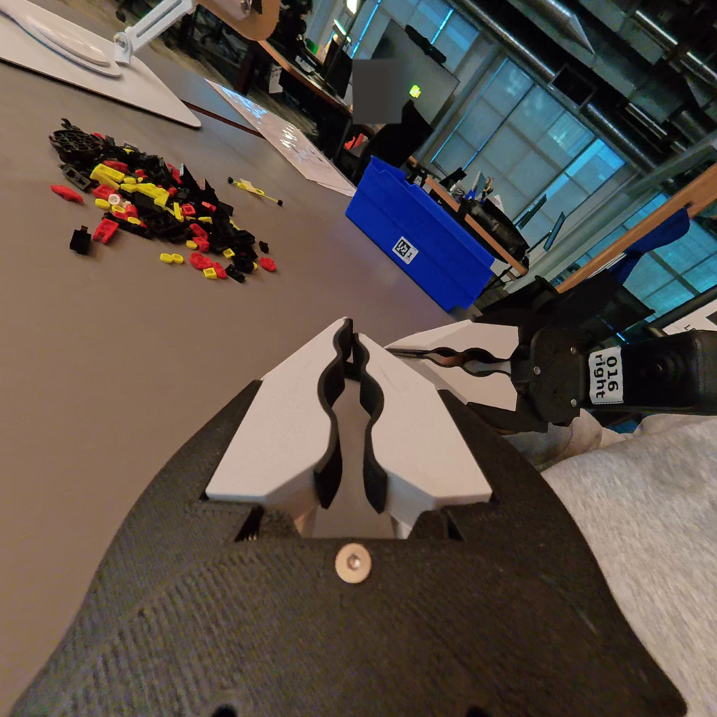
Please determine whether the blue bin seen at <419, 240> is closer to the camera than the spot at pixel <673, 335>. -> no
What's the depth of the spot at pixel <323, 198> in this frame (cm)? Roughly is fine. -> Estimated at 54 centimeters.
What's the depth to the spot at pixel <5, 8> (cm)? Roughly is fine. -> The camera is 29 centimeters from the spot at pixel <5, 8>.
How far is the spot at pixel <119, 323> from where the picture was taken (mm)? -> Approximately 170 millimeters.
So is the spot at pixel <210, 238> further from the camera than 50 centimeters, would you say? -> no
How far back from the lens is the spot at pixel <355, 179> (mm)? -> Roughly 2342 millimeters.
